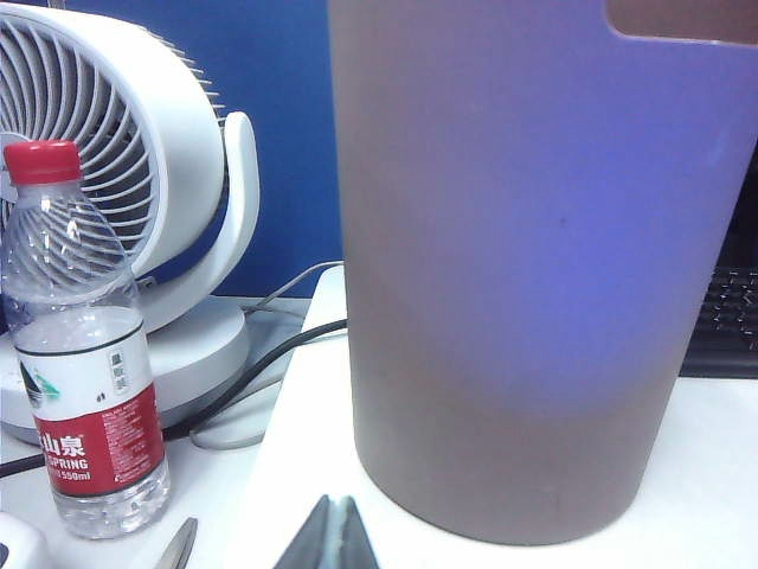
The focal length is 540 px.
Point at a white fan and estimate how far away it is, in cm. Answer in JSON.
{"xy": [107, 189], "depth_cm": 36.0}
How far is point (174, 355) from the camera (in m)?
0.418
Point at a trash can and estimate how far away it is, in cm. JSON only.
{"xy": [533, 273], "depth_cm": 19.4}
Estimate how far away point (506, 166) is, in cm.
18.1
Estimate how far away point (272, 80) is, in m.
0.585
